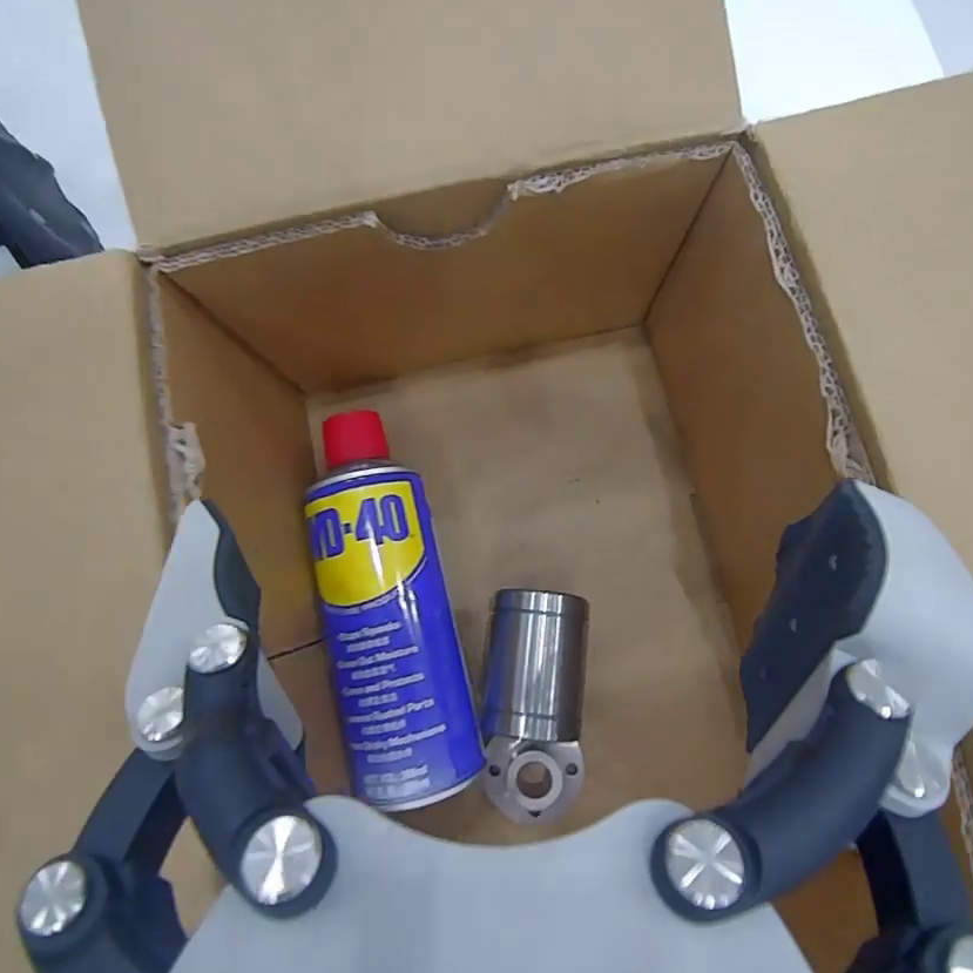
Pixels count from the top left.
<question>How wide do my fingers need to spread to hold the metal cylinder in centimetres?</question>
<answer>~5.0 cm</answer>
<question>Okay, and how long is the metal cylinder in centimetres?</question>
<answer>~12.1 cm</answer>
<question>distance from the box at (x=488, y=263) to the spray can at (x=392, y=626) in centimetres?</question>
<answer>~17.2 cm</answer>
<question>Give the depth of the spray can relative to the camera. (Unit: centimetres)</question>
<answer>~26.2 cm</answer>
